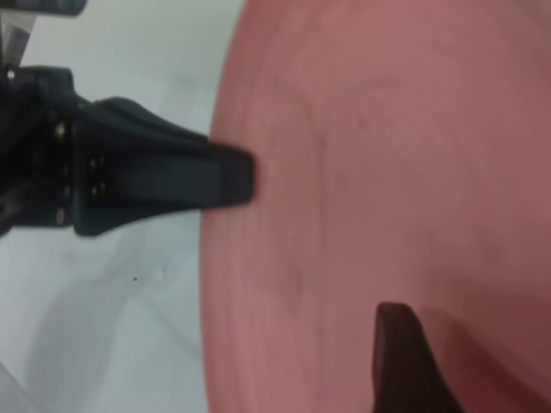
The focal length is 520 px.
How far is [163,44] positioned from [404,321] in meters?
0.470

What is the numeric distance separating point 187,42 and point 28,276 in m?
0.316

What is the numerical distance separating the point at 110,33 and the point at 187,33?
0.143m

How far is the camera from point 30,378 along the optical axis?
53.9 cm

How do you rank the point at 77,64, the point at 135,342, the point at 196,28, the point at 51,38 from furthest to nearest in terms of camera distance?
the point at 51,38, the point at 77,64, the point at 196,28, the point at 135,342

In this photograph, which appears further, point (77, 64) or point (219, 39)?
point (77, 64)

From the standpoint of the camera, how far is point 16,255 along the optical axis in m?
0.621

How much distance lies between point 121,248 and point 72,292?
82 millimetres

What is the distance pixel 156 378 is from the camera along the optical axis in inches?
16.52

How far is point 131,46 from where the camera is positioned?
558mm

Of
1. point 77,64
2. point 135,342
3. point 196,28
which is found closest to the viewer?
point 135,342

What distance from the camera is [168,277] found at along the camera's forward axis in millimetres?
440

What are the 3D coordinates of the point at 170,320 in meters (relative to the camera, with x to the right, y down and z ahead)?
(-0.082, 0.089, 0.426)

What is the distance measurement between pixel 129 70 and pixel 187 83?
3.97 inches

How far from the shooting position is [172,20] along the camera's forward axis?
519mm

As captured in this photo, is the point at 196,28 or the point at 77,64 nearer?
the point at 196,28

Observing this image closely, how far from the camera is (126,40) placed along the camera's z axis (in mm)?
568

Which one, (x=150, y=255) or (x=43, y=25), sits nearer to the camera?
(x=150, y=255)

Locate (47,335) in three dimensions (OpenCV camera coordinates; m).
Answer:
(-0.227, 0.127, 0.537)

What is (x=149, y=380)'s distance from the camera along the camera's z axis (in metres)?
0.424

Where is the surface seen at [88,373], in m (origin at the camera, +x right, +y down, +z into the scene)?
(-0.165, 0.148, 0.478)

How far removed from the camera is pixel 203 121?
45.2 centimetres

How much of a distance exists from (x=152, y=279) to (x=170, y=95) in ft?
0.568
